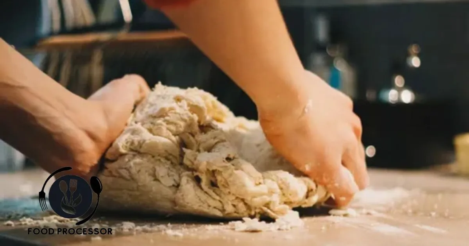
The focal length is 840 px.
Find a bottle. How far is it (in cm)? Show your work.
Location: (320, 48)
Edges: (319, 14), (321, 78)
Size in pixels = sqrt((321 - 319)**2 + (78 - 14)**2) = 64 px
Physical size ~ 21.0 cm
Distance from the camera = focal length * physical size / size in pixels = 840 * 21.0 / 64 = 275.6 cm
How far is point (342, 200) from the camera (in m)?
1.55
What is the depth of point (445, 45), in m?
2.62
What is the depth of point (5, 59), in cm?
142.1
